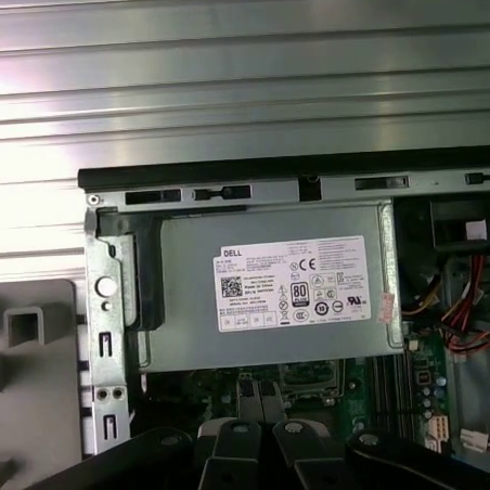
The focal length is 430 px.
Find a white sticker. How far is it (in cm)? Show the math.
Pixel: (295, 283)
Edges: (216, 290), (366, 277)
Size in the image = sqrt((366 - 216)**2 + (290 - 277)**2) = 151 px
True size ~ 7.6 cm
Depth = focal length * true size / size in the image = 430 * 7.6 / 151 = 21.6 cm
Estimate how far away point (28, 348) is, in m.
0.362
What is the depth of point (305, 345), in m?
0.215
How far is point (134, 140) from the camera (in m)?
0.379
